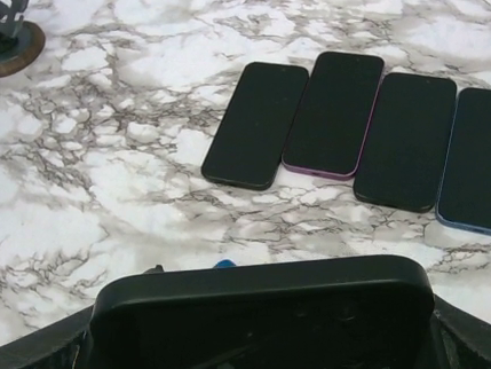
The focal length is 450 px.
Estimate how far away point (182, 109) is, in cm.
46.8
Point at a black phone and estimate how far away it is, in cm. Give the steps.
Location: (403, 156)
Endpoints: (369, 133), (446, 148)
Apparent size = √((446 − 369)² + (148 − 133)²) = 78 px
True size ≈ 7.0 cm
Distance from the camera = focal length × true size / apparent size = 450 × 7.0 / 78 = 40.4 cm
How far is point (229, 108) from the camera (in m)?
0.450
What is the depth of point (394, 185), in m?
0.388
